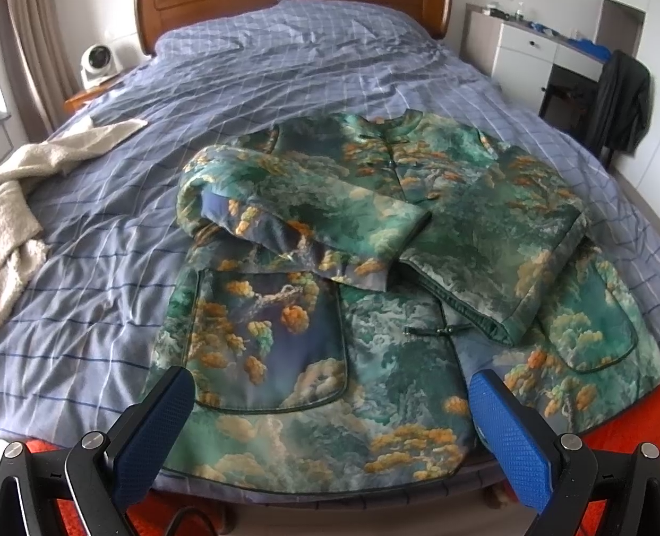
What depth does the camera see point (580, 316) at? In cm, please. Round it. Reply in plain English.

Looking through the camera, point (580, 316) is about 27 cm away.

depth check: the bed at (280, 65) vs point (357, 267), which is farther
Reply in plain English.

Of the bed at (280, 65) and point (357, 267), the more remote from the camera is the bed at (280, 65).

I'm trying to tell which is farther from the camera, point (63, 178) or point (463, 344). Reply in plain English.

Of point (63, 178) and point (463, 344), the one farther from the camera is point (63, 178).

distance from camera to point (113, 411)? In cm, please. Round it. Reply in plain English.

In camera coordinates, point (113, 411) has a depth of 23 cm.

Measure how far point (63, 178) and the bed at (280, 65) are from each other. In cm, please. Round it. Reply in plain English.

Measured point to point, point (63, 178) and the bed at (280, 65) are 80 cm apart.

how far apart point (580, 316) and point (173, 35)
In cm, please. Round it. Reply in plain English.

The Euclidean distance from point (580, 316) to point (173, 35) measures 193 cm.

